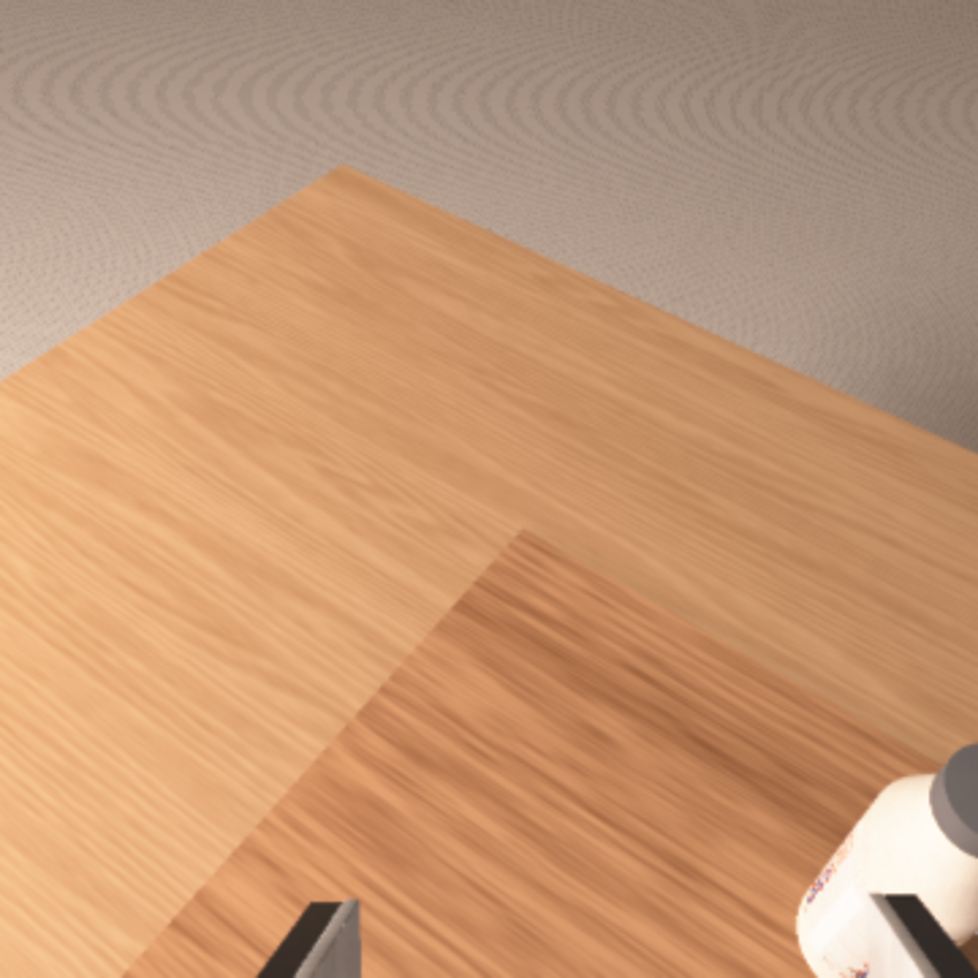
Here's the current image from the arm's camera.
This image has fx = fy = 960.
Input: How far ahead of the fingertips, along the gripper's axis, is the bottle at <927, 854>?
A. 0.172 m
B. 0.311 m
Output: A
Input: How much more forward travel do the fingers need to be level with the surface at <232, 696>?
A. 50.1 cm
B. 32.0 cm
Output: B
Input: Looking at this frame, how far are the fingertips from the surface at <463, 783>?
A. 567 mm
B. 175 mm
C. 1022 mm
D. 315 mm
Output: D
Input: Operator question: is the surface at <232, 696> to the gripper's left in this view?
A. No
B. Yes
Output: B
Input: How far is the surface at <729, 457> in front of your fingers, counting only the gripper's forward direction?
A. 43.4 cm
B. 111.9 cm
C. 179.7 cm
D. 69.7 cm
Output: A
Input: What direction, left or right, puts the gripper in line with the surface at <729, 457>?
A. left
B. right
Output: B
